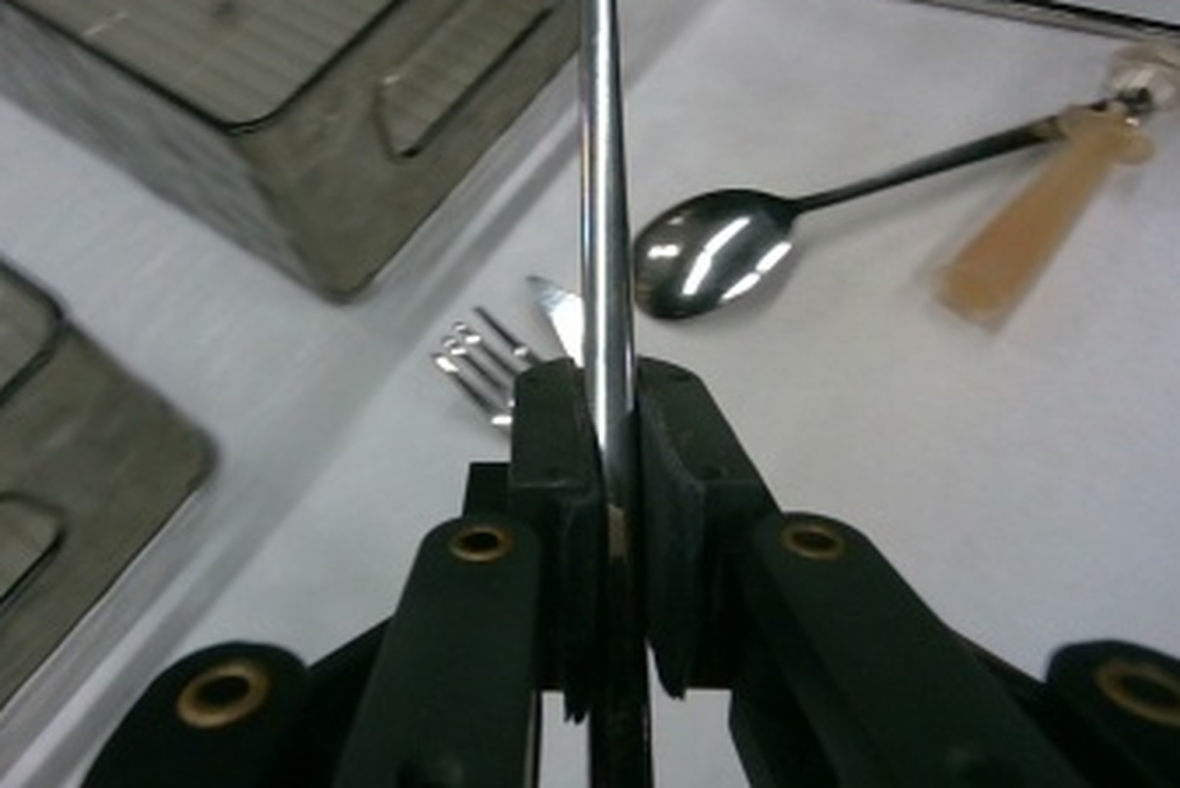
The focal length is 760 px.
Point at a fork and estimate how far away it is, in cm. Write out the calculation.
Pixel: (484, 365)
Edge pixels: (467, 392), (519, 340)
Size in the image = sqrt((519 - 467)**2 + (392 - 340)**2) = 74 px
True size ~ 2.1 cm
Distance from the camera = focal length * true size / size in the image = 760 * 2.1 / 74 = 21.6 cm
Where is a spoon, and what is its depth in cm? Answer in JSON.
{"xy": [705, 250], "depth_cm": 22.1}
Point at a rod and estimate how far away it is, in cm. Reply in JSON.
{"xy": [618, 719], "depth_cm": 8.3}
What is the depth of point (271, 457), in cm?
21.2
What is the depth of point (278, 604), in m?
0.19
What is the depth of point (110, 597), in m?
0.20
